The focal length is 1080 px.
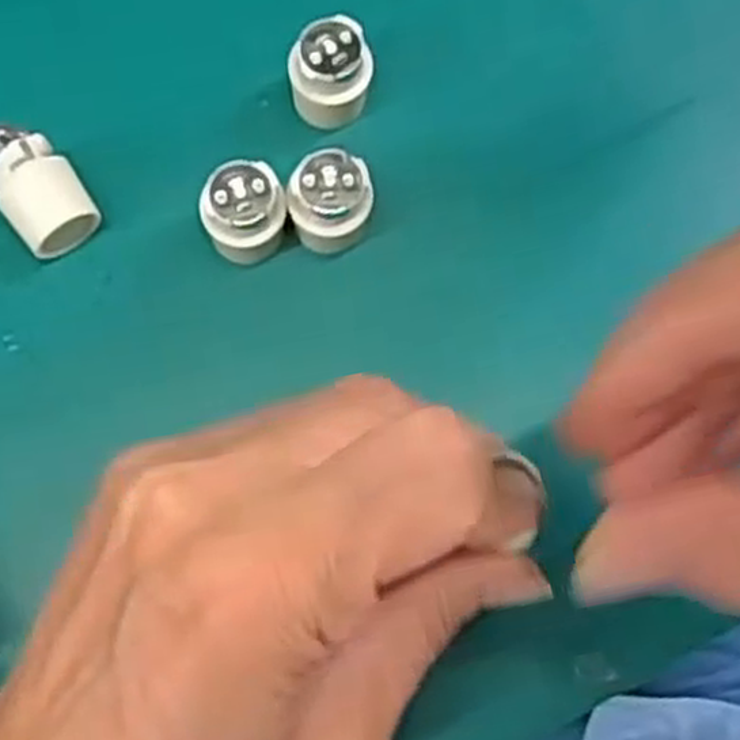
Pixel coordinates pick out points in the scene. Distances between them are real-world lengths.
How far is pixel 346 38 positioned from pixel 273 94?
3.3cm

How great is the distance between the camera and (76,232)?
27.4 centimetres

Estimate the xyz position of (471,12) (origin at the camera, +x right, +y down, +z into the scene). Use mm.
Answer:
(28, -101, 305)

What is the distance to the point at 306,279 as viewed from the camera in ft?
0.956

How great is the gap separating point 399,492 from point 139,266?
132mm

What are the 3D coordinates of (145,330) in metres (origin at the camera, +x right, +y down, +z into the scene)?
(-0.060, -0.010, 0.284)

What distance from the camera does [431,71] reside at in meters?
0.301

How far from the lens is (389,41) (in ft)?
0.991

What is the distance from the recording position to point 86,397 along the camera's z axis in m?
0.279

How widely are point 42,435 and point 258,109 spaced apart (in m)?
0.106

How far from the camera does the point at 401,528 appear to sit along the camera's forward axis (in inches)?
7.07

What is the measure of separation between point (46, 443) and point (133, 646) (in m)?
0.107

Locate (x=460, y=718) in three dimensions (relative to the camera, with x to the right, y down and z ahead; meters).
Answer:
(0.021, 0.082, 0.257)

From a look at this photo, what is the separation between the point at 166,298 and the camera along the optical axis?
285mm

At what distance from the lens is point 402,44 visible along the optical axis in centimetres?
30.2

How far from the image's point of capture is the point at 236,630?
0.573 feet

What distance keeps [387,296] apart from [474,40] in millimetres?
77

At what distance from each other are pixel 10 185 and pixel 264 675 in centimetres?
15.2
